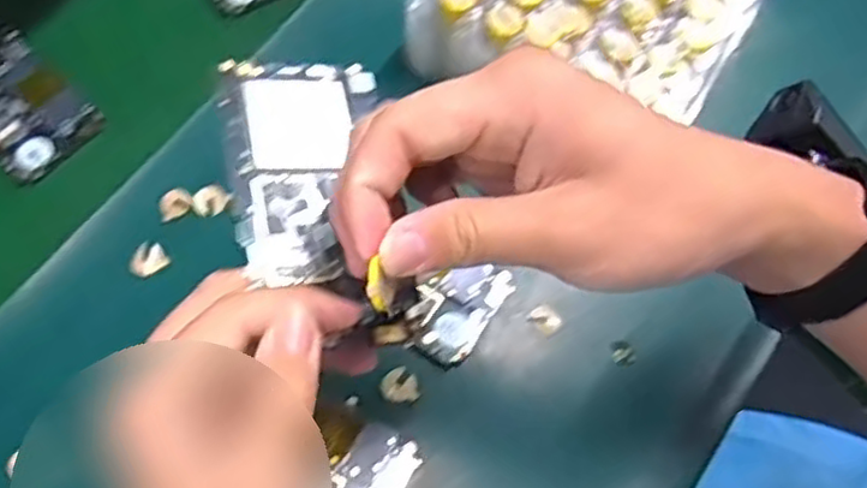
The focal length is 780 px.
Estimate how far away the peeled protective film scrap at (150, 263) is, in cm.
44.2
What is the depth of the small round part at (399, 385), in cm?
42.4
